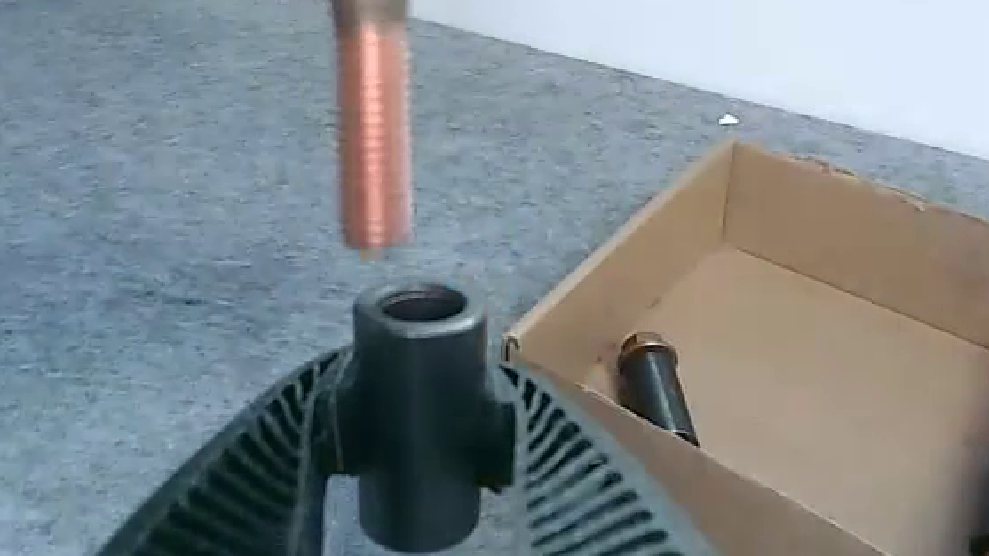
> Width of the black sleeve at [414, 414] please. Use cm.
2.4
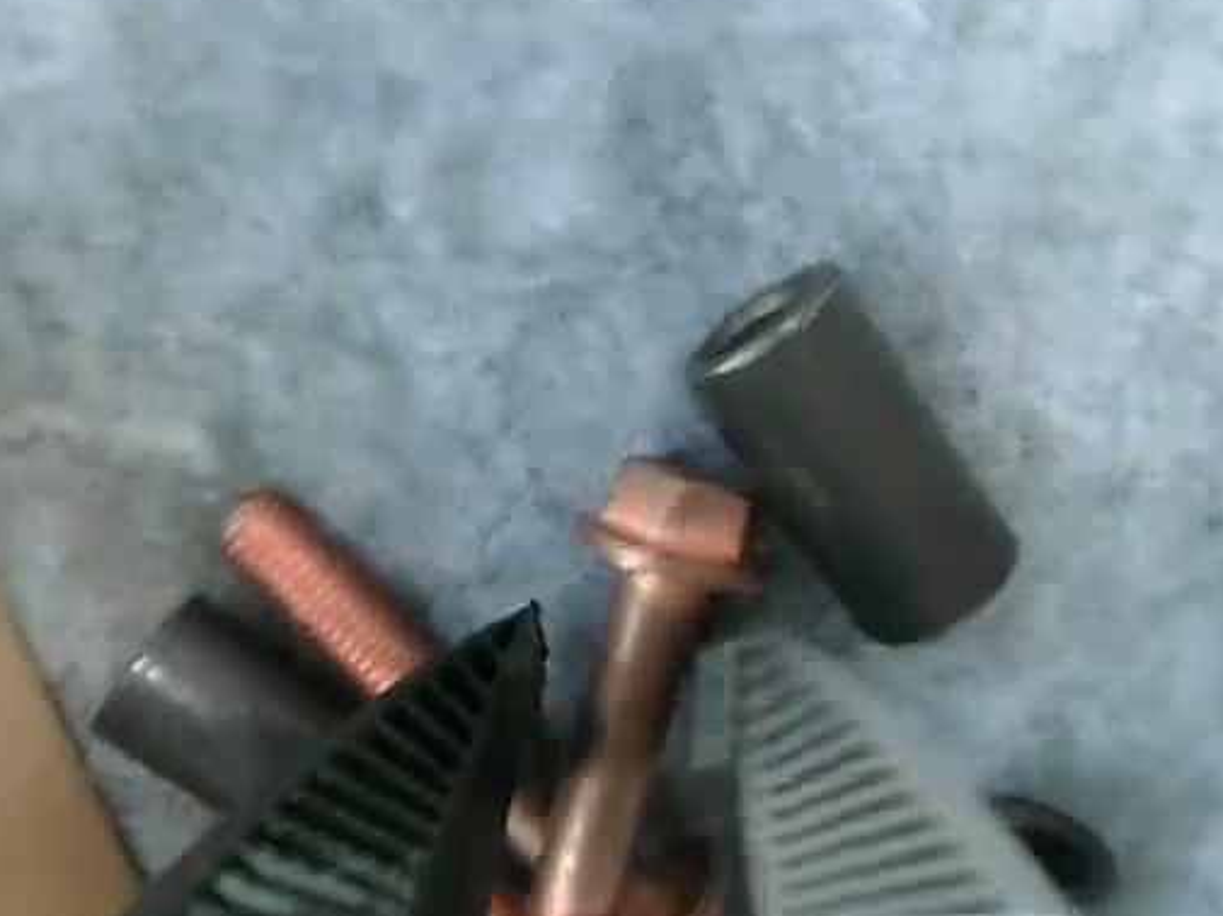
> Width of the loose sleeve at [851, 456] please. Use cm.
1.7
